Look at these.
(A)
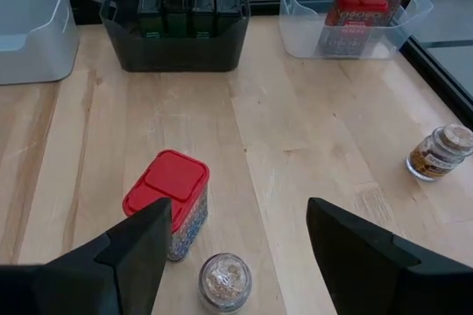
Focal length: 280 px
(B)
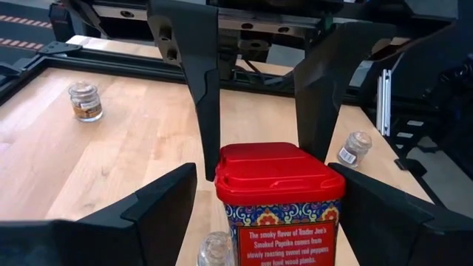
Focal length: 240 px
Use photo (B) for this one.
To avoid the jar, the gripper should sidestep right.
